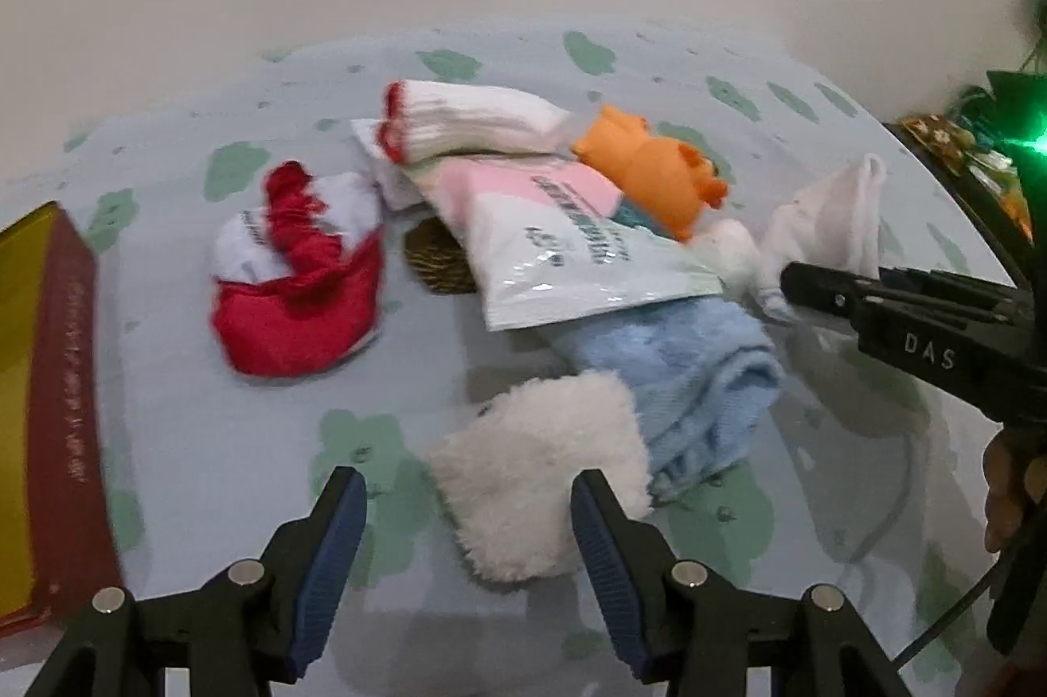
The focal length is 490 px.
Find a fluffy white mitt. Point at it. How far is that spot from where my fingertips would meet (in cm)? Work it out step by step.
Where the fingertips would meet: at (464, 474), depth ≈ 13.1 cm
Fluffy white mitt: at (548, 474), depth ≈ 12.7 cm
Forward = object depth − fingertip depth = 12.7 − 13.1 = -0.4 cm
Right of the fingertips ≈ 2.2 cm
Down from the fingertips ≈ -0.1 cm
Straight-line distance = √(forward² + right² + down²) = √((-0.4)² + 2.2² + (-0.1)²) = 2.2 cm
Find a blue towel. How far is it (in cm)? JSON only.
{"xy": [683, 371], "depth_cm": 14.6}
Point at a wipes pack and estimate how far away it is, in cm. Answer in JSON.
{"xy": [556, 251], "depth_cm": 15.6}
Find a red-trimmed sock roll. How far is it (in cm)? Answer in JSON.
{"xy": [476, 120], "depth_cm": 19.7}
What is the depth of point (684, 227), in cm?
20.8
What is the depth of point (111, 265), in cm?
23.3
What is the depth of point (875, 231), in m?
0.142
